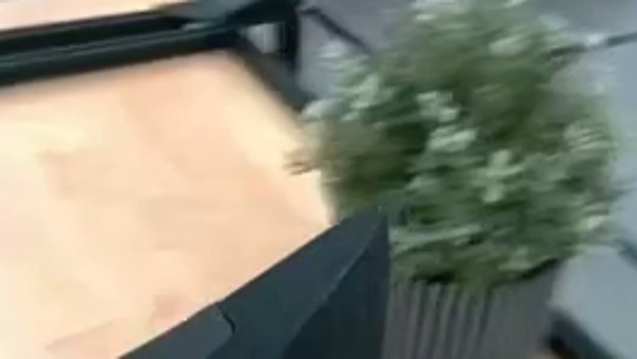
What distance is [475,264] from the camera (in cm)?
34.4

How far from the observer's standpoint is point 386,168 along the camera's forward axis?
0.346 metres

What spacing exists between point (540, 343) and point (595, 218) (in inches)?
4.12

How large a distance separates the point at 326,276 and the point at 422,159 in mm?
256

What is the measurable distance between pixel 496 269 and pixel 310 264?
0.887ft

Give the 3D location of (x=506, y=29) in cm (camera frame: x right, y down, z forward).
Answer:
(8.6, -6.8, 34.2)

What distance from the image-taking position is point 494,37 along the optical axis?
33.9 cm

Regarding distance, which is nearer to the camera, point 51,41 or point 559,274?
point 559,274

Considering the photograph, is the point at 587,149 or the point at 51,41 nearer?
the point at 587,149

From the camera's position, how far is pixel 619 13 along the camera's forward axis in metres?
2.934

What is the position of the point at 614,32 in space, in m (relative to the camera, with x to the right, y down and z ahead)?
(1.130, -0.559, 2.776)

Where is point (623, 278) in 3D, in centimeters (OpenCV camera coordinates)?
(69.5, 23.2, 168.9)

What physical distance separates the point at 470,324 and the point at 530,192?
0.264ft

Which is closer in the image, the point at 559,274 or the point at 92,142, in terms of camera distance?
the point at 559,274

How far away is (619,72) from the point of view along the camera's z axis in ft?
8.299

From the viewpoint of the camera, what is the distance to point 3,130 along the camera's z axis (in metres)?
0.646

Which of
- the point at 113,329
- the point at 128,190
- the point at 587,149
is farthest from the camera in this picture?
the point at 128,190

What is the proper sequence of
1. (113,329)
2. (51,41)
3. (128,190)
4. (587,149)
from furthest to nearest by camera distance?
(51,41) > (128,190) > (113,329) > (587,149)

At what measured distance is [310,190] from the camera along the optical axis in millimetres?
603

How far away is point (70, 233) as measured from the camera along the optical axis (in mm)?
553

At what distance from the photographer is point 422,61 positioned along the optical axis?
33.8 centimetres

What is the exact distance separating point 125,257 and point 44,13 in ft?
1.161

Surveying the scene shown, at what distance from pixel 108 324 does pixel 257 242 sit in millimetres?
108
